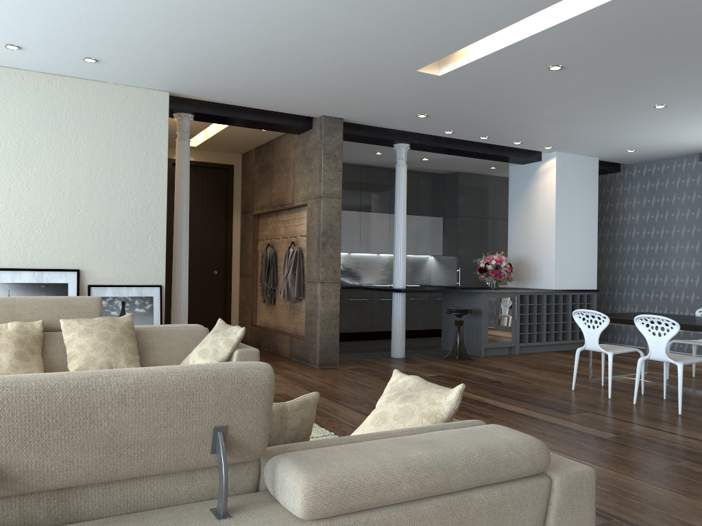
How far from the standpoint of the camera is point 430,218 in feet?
36.8

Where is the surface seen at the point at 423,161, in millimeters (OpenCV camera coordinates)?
(1206, -1686, 10134)

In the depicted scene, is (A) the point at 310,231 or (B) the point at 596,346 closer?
(B) the point at 596,346

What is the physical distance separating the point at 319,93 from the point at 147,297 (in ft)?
8.97

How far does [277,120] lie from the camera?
23.6 ft

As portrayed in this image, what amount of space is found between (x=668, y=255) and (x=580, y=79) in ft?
16.1

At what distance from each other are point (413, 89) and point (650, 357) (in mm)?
3367

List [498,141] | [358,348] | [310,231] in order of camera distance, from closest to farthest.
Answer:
[310,231] → [498,141] → [358,348]

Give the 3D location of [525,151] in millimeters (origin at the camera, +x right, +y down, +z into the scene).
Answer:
(2621, -1674, 9133)

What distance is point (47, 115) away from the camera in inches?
227

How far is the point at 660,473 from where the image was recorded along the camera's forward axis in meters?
3.62

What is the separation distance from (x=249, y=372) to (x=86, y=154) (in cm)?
516

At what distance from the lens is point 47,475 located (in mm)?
1322

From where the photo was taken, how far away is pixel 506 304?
8633 mm

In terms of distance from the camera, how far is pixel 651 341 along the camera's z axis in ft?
17.7

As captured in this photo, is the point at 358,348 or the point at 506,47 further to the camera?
the point at 358,348

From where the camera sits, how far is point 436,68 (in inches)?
221

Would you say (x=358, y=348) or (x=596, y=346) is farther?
(x=358, y=348)

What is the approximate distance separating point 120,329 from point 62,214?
1966 millimetres

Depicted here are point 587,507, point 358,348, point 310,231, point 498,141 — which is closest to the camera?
point 587,507

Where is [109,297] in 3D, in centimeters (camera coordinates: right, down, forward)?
(-238, 34, 600)

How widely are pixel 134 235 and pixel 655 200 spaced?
7841mm

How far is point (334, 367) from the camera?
7.24 metres
